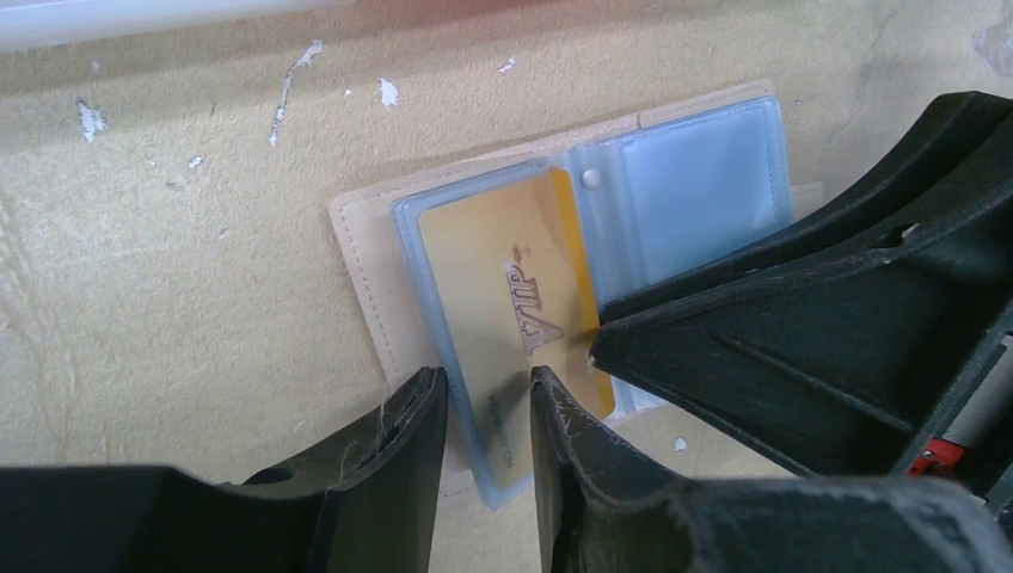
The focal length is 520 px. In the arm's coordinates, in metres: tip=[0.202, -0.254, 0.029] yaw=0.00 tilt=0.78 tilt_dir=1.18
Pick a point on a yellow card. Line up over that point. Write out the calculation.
Yellow card: pixel (504, 244)
Where the gripper would land: (477, 369)
Offset right in the image ≈ 0.008 m
Offset up in the image ≈ 0.038 m
Image right, in the arm's axes = (cos(yaw), sin(yaw)) = (cos(0.00), sin(0.00)) = (1.000, 0.000)
Image up, in the arm's axes = (-sin(yaw), cos(yaw)) = (0.000, 1.000)
Move = offset right * image right + offset up * image up = 0.008 * (1.000, 0.000) + 0.038 * (0.000, 1.000) = (0.008, 0.038) m
Goal = tip + move = (0.202, -0.254) + (0.008, 0.038) = (0.210, -0.216) m
Distance to move = sqrt(0.008^2 + 0.038^2) = 0.039 m
Already lined up (within 0.02 m)? 0.039 >= 0.02, so no
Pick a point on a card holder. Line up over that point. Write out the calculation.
Card holder: pixel (676, 185)
Where the gripper would land: (477, 369)
Offset right in the image ≈ 0.068 m
Offset up in the image ≈ 0.057 m
Image right, in the arm's axes = (cos(yaw), sin(yaw)) = (cos(0.00), sin(0.00)) = (1.000, 0.000)
Image up, in the arm's axes = (-sin(yaw), cos(yaw)) = (0.000, 1.000)
Move = offset right * image right + offset up * image up = 0.068 * (1.000, 0.000) + 0.057 * (0.000, 1.000) = (0.068, 0.057) m
Goal = tip + move = (0.202, -0.254) + (0.068, 0.057) = (0.270, -0.197) m
Distance to move = sqrt(0.068^2 + 0.057^2) = 0.089 m
Already lined up (within 0.02 m)? 0.089 >= 0.02, so no
